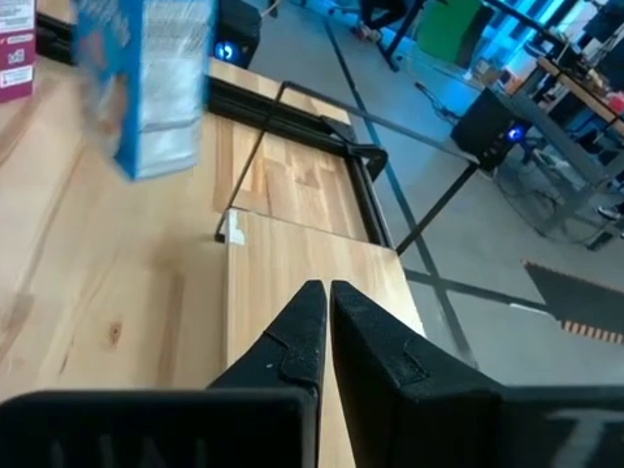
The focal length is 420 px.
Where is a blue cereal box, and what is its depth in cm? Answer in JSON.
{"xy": [143, 38], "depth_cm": 19.3}
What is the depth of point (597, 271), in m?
2.962
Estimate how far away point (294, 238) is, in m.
0.415
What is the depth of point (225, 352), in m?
0.299
